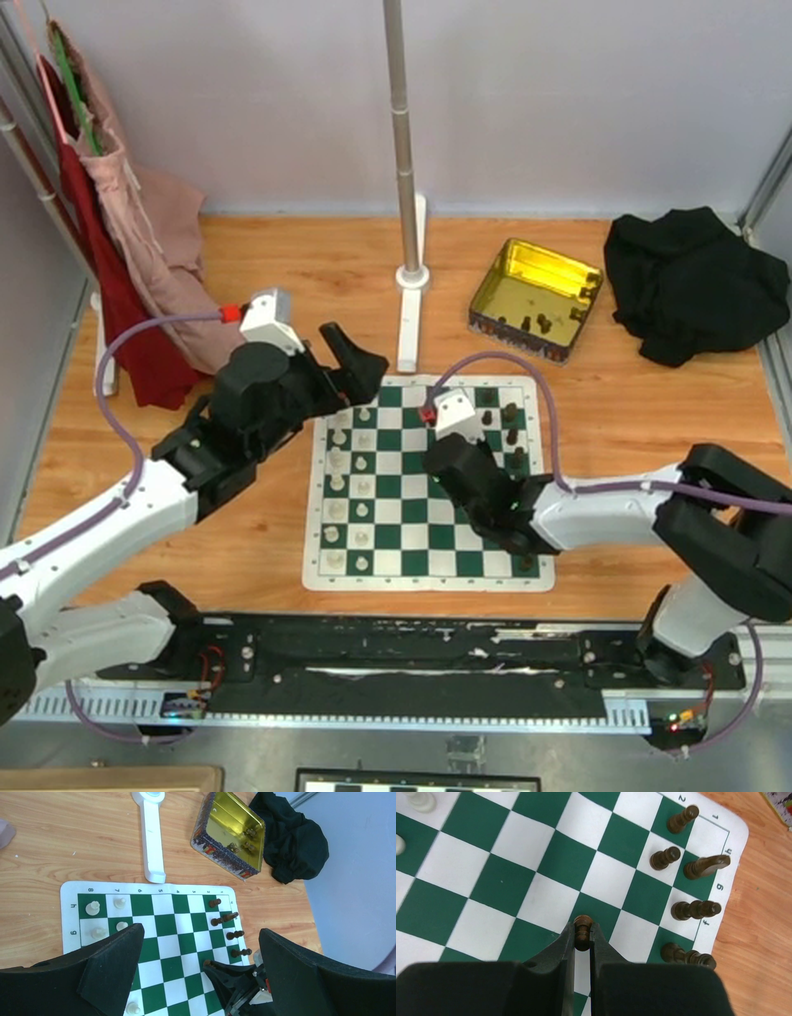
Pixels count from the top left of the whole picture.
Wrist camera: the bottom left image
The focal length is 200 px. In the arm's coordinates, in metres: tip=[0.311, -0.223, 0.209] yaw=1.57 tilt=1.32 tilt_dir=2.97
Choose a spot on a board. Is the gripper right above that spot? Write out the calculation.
Board: pixel (173, 927)
Spot straight below the gripper: (126, 958)
Error right in the picture: about 0.071 m
Error up in the picture: about 0.062 m
Picture right, in the arm's axes = (cos(yaw), sin(yaw)) = (cos(1.57), sin(1.57)) = (0.001, 1.000)
Picture up, in the arm's axes = (-sin(yaw), cos(yaw)) = (-1.000, 0.001)
Move = error right * picture right + error up * picture up = 0.071 * (0.001, 1.000) + 0.062 * (-1.000, 0.001) = (-0.062, 0.071) m
Goal = tip + move = (0.311, -0.223) + (-0.062, 0.071) = (0.249, -0.152) m
Length of the move = sqrt((-0.062)^2 + 0.071^2) = 0.094 m
Lined up (within 0.02 m)? 0.094 >= 0.02, so no
